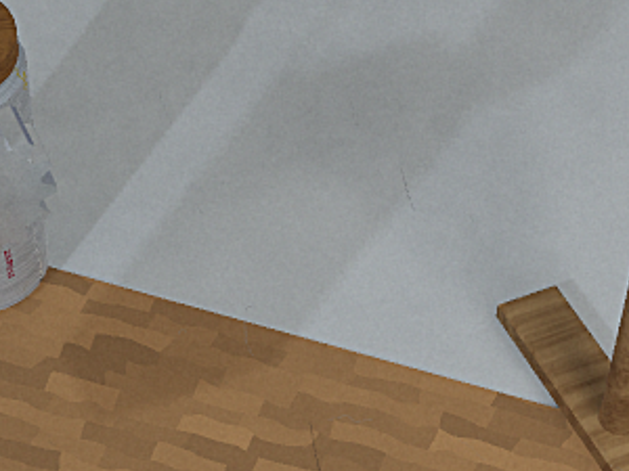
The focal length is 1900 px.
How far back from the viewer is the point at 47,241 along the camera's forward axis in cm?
87.8

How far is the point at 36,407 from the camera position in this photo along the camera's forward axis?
83.3 cm

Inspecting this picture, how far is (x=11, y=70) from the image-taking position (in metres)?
0.784

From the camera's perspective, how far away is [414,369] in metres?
0.854
